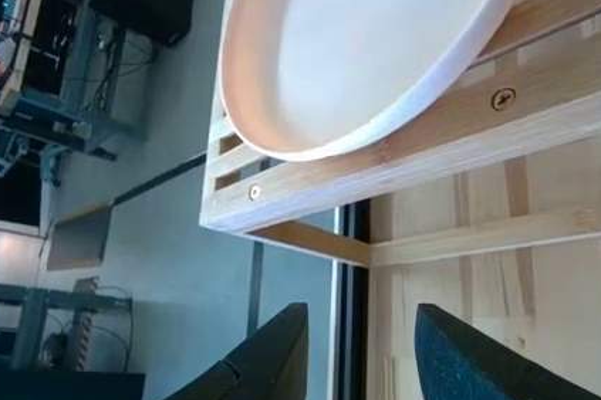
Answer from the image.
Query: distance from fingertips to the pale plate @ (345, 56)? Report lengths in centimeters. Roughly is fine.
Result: 16 cm
